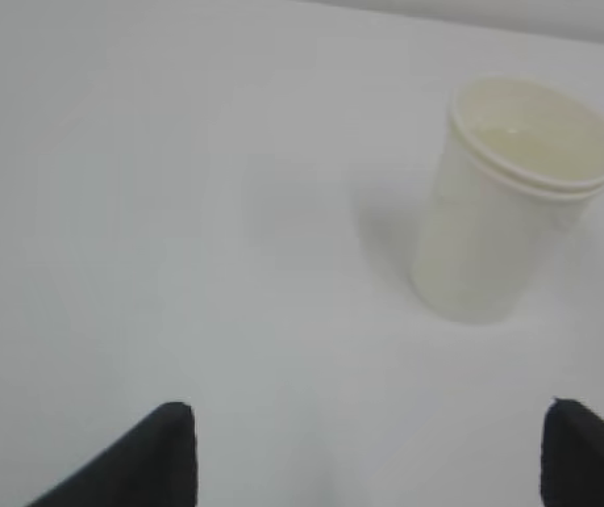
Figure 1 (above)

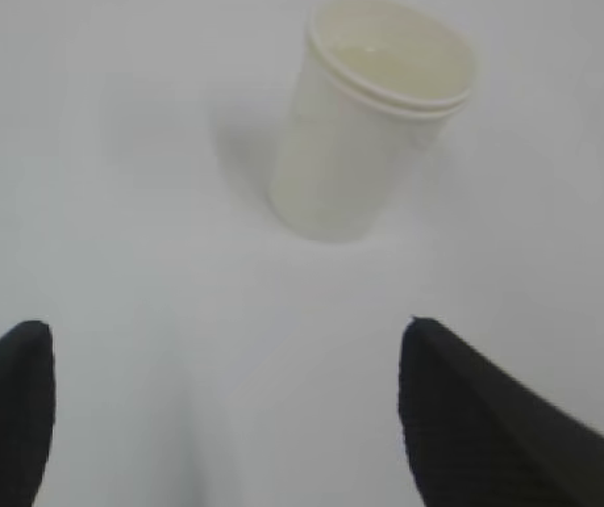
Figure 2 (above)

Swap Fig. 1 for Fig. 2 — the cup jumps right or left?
left

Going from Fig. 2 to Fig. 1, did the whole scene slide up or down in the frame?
down

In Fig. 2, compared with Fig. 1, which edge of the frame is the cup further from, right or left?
right

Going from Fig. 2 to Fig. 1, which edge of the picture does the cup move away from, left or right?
left

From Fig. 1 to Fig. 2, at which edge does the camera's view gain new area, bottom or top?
bottom

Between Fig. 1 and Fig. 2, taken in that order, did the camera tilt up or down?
down

